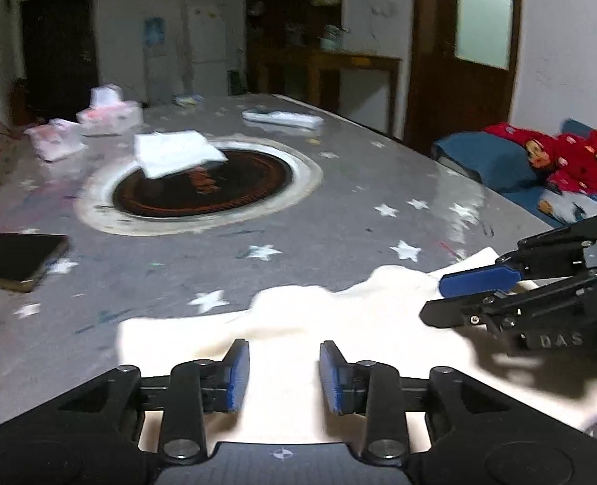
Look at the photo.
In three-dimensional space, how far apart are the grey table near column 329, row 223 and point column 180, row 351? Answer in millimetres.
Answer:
about 193 millimetres
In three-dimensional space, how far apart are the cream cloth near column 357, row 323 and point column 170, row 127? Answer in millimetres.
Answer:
about 621 millimetres
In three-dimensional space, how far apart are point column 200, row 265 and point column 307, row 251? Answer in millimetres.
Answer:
about 86 millimetres
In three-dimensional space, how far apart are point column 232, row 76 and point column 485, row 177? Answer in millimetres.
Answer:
about 3967 millimetres
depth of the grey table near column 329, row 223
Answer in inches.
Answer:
about 12.9 inches
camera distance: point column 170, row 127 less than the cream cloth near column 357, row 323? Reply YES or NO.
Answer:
NO
